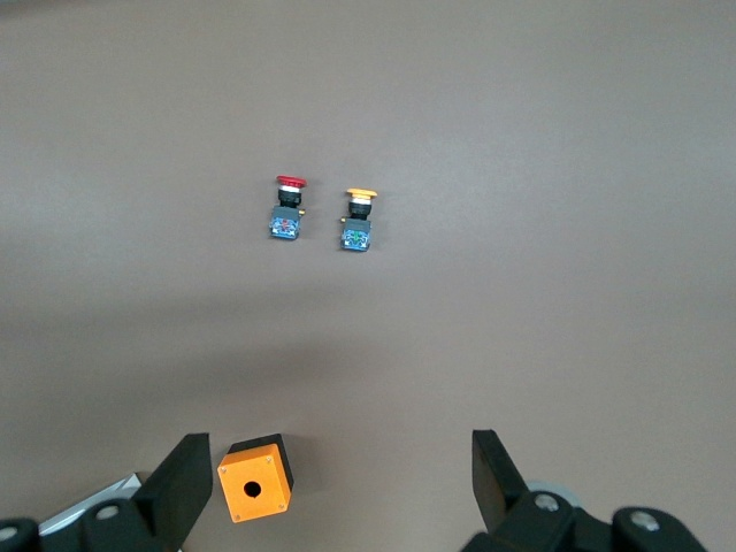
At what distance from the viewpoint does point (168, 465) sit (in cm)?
12.7

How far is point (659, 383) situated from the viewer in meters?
0.618

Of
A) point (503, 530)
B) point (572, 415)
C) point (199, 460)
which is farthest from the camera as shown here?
point (572, 415)

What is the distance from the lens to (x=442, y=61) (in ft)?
1.858

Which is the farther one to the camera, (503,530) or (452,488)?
(452,488)

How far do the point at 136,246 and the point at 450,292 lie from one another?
1.383 feet

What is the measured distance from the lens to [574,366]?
0.613 meters

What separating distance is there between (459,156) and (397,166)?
82 mm

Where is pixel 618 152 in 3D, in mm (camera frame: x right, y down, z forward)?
(326, -165, 582)

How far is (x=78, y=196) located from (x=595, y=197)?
68.0 centimetres

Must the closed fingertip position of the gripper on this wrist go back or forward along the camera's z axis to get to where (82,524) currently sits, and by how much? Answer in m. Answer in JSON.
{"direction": "back", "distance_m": 0.064}

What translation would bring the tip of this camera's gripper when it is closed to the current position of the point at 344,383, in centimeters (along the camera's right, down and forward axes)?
(-2.5, 8.5, 44.7)

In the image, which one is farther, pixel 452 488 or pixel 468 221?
pixel 452 488

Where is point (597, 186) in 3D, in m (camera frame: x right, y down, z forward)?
(0.301, -0.121, 0.587)

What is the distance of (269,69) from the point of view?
22.20 inches

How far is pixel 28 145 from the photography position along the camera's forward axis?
1.863 ft

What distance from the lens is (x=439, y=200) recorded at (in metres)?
0.586

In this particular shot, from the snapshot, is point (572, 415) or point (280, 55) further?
point (572, 415)

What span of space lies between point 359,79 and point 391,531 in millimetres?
624

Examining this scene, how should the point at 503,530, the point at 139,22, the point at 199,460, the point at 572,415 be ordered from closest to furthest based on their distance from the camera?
the point at 503,530, the point at 199,460, the point at 139,22, the point at 572,415

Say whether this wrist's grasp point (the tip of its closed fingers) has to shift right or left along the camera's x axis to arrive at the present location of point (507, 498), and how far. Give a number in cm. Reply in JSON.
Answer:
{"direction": "right", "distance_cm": 4.6}

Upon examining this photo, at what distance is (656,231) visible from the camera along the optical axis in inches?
23.40

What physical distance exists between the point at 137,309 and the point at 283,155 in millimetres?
284

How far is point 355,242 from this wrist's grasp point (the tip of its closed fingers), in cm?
41.1

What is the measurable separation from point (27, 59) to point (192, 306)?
37.2 centimetres

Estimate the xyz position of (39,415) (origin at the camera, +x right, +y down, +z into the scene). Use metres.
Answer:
(-0.456, 0.190, 0.606)

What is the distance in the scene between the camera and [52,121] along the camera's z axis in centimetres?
56.6
